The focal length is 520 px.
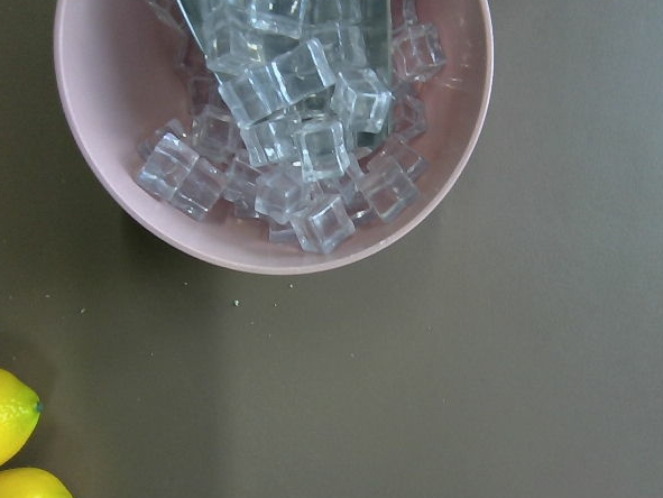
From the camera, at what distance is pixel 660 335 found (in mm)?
360

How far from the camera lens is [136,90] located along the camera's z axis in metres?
0.289

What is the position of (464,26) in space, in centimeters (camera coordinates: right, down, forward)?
(6.7, -11.1, 25.9)

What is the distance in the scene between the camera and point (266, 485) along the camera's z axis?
354mm

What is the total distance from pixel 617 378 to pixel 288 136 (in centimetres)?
28.5

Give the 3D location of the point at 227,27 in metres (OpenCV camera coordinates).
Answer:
(-0.049, -0.105, 0.247)

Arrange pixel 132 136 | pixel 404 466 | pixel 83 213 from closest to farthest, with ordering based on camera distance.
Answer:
pixel 132 136, pixel 83 213, pixel 404 466

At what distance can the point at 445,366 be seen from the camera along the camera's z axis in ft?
1.161

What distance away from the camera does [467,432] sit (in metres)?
0.358

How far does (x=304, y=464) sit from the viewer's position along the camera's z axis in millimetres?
354

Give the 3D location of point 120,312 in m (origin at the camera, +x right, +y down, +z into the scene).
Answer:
(-0.138, 0.042, 0.341)

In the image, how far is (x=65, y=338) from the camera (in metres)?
0.340

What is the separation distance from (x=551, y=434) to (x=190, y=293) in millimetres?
267

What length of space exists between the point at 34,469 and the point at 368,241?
0.841 feet

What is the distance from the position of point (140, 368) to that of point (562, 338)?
11.28 inches

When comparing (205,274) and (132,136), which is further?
(205,274)

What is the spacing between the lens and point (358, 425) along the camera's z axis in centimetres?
35.4

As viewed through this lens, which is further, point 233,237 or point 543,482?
point 543,482

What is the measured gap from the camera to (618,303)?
356 millimetres

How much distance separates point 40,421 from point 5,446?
0.156 ft

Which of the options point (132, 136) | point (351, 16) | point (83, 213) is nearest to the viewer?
point (351, 16)

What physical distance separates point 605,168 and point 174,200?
28.0 cm

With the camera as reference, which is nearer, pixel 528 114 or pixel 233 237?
pixel 233 237
